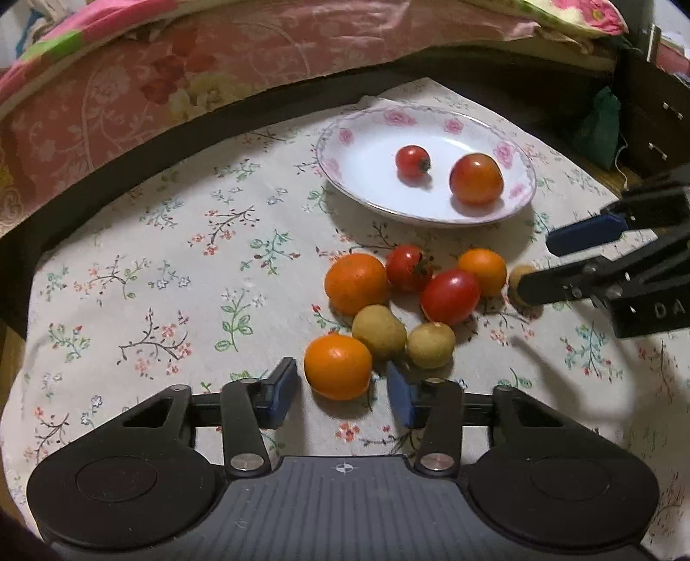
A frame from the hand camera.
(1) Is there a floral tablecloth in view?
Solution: Yes
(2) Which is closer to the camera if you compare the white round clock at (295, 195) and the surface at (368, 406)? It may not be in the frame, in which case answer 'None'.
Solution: None
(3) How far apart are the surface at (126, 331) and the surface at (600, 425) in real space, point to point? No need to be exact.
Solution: 309 millimetres
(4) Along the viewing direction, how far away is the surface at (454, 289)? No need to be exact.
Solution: 166 millimetres
